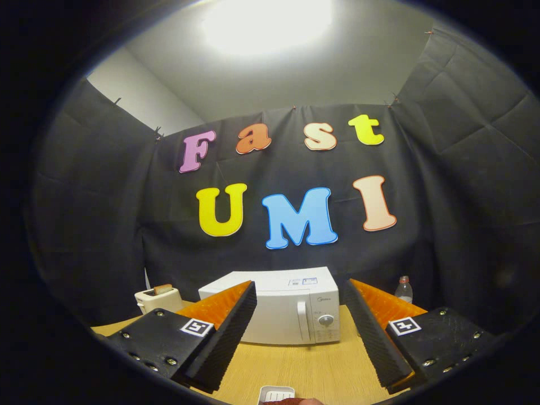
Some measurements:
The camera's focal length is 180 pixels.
The distance separating the bottle located at (403, 289) and the white microwave located at (284, 306) is roughly 35.2 centimetres.
The spot at pixel (304, 149) and the spot at pixel (445, 208) are 81.4 centimetres apart.
The white microwave located at (284, 306) and the spot at pixel (263, 179) differ in depth, and the closer of them is the white microwave located at (284, 306).
Between the spot at pixel (304, 149) and the bottle located at (403, 289), the more distant from the lens is the spot at pixel (304, 149).
The distance from the camera to the spot at pixel (422, 210) comes out to 64.0 centimetres.
In terms of distance to the camera, between the spot at pixel (453, 204) and the spot at pixel (251, 128) the larger belongs to the spot at pixel (251, 128).
The camera sees the spot at pixel (445, 208) at a depth of 52.5 centimetres.
